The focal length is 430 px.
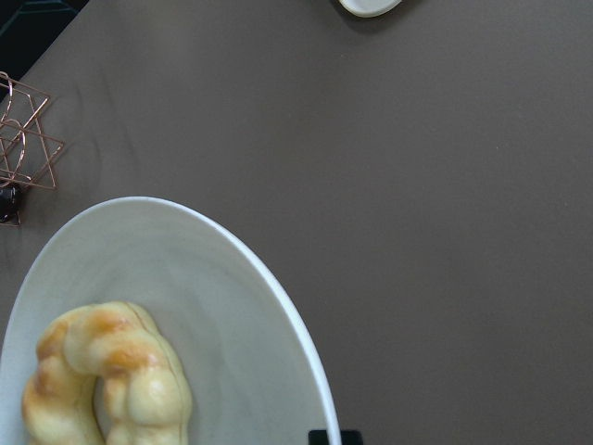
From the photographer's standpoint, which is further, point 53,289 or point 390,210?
point 390,210

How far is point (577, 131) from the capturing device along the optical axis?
0.288m

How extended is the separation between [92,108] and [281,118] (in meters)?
0.294

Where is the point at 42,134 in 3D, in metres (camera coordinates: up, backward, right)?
(0.113, -0.558, -0.334)

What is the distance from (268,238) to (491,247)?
0.189 meters

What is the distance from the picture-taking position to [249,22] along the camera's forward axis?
1.451 feet

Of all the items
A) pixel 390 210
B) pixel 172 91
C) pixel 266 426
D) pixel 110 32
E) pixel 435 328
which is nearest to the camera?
pixel 266 426

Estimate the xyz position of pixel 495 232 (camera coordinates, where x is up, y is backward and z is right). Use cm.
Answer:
(-0.8, -30.5, 14.1)

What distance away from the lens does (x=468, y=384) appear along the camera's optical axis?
300 millimetres

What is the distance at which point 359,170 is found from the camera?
1.186 feet

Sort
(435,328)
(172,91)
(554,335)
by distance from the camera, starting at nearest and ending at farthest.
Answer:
(554,335) → (435,328) → (172,91)

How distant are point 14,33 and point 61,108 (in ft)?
0.456

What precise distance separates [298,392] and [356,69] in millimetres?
305

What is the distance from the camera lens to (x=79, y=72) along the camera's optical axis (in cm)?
57.8

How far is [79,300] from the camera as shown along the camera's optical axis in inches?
8.34

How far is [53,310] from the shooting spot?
216 millimetres

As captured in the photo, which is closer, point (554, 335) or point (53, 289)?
point (53, 289)

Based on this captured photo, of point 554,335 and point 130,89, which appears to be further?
point 130,89

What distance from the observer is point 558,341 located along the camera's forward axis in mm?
278

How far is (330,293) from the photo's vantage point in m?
0.360

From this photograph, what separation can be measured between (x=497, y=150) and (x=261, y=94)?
224 millimetres

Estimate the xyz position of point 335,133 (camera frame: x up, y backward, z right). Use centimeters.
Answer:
(7.8, -37.7, 3.4)

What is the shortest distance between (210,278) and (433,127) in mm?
237
